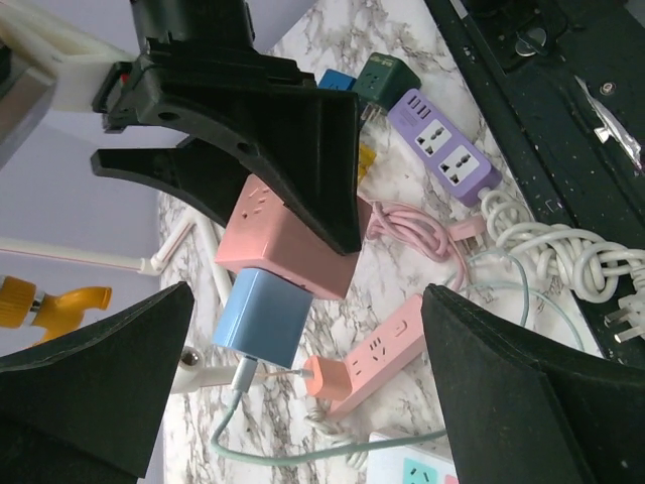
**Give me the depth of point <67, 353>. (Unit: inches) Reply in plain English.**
Point <67, 353> lies at roughly 3.3 in from the camera.

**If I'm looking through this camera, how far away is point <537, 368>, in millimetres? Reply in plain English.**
The depth of point <537, 368> is 74 mm.

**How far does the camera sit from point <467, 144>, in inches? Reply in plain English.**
The camera is separated from point <467, 144> by 16.2 in.

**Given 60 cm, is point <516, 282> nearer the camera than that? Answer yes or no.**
Yes

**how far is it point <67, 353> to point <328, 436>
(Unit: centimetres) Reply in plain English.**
Point <67, 353> and point <328, 436> sit about 38.1 cm from each other.

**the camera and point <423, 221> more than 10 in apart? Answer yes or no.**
Yes

